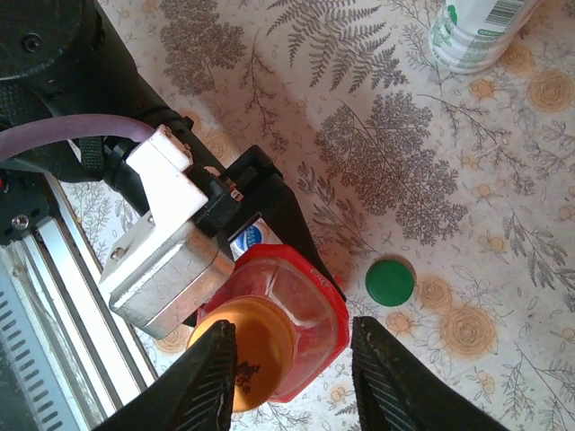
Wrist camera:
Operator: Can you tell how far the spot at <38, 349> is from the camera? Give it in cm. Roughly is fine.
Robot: 34
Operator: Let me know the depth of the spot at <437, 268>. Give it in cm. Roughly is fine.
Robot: 30
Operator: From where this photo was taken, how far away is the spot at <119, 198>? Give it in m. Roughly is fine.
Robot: 0.35
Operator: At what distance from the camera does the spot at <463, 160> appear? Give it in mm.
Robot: 306
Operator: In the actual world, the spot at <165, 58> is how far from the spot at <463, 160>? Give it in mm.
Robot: 308
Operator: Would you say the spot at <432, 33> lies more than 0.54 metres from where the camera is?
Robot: no
